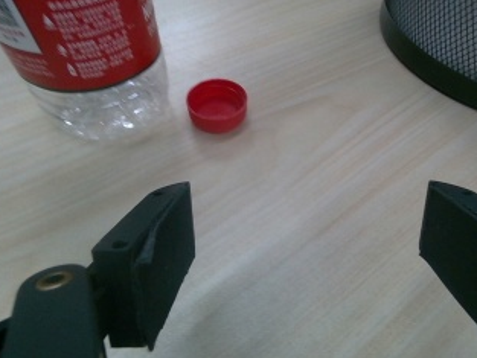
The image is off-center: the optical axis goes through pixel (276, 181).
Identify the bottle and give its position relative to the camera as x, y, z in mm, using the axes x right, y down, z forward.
(-73, -51, 124)
